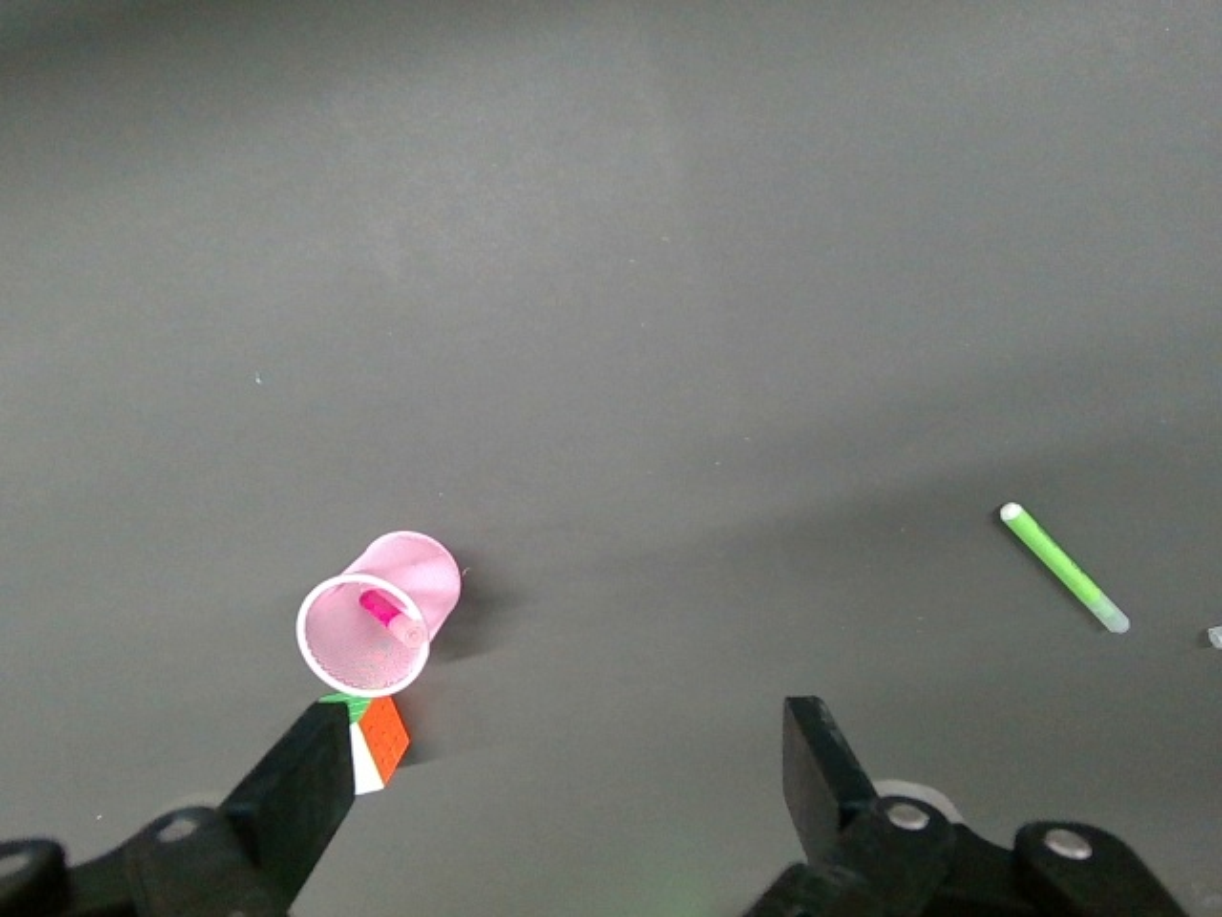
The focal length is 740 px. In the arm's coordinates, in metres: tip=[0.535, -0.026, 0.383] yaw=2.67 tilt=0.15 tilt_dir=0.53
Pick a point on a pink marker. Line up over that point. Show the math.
Pink marker: pixel (388, 614)
Going straight down, the gripper lands at: (646, 437)
Offset right in the image ~ -0.178 m
Offset up in the image ~ -0.113 m
Image right, in the arm's axes = (cos(yaw), sin(yaw)) = (cos(2.67), sin(2.67)) = (-0.891, 0.454)
Image up, in the arm's axes = (-sin(yaw), cos(yaw)) = (-0.454, -0.891)
Move = offset right * image right + offset up * image up = -0.178 * (-0.891, 0.454) + (-0.113) * (-0.454, -0.891) = (0.210, 0.020) m
Goal = tip + move = (0.535, -0.026) + (0.210, 0.020) = (0.745, -0.006) m
Length of the move = sqrt(0.210**2 + 0.020**2) = 0.211 m
Lined up already (within 0.02 m)? 0.211 >= 0.02, so no
